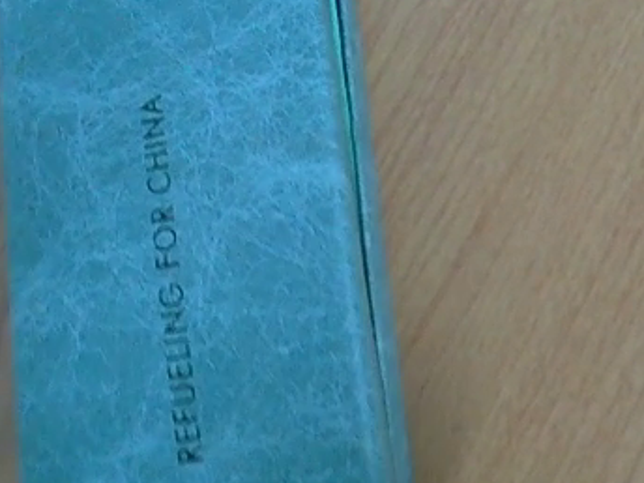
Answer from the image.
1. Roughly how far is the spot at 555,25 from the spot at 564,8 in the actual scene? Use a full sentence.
The estimated distance from the spot at 564,8 to the spot at 555,25 is 0.5cm.
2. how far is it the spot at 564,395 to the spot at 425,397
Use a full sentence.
A string stretched from the spot at 564,395 to the spot at 425,397 would measure 2.9cm.
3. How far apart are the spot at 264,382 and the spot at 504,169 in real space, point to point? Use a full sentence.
The straight-line distance between the spot at 264,382 and the spot at 504,169 is 7.1cm.
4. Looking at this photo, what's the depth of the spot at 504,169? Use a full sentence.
The camera is separated from the spot at 504,169 by 15.8cm.
